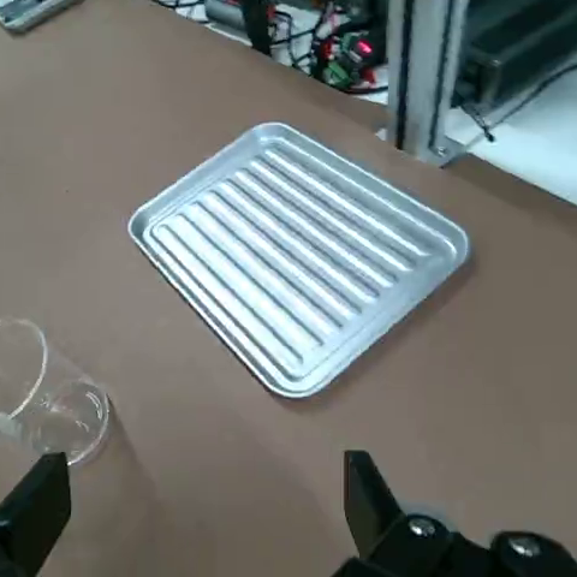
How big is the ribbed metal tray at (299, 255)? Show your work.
Real span ≈ 20.0 cm
Edge pixels: (207, 321), (369, 173)
Span in the image = sqrt((369 - 207)^2 + (321 - 173)^2) = 219 px
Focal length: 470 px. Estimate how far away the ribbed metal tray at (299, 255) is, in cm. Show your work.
Depth = focal length * real span / span in the image = 470 * 20.0 / 219 = 42.9 cm
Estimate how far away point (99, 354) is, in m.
0.40
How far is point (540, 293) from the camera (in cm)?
33.7
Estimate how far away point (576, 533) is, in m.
0.26
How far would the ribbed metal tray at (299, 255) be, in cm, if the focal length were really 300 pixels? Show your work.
Depth = focal length * real span / span in the image = 300 * 20.0 / 219 = 27.4 cm
